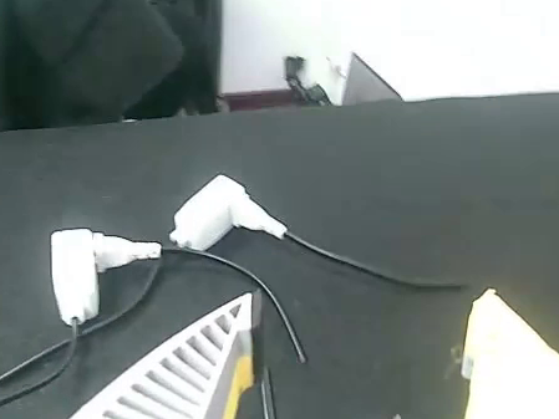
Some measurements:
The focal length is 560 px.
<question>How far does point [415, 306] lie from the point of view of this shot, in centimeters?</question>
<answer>approximately 34.2 cm</answer>
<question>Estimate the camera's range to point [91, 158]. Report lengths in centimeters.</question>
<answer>approximately 42.7 cm</answer>
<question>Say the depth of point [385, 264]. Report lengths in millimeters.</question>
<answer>approximately 367 mm</answer>
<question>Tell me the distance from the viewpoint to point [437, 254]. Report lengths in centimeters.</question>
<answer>approximately 37.7 cm</answer>
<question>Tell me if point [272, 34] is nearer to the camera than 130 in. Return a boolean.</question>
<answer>true</answer>
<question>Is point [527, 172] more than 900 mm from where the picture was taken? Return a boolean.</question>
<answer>false</answer>
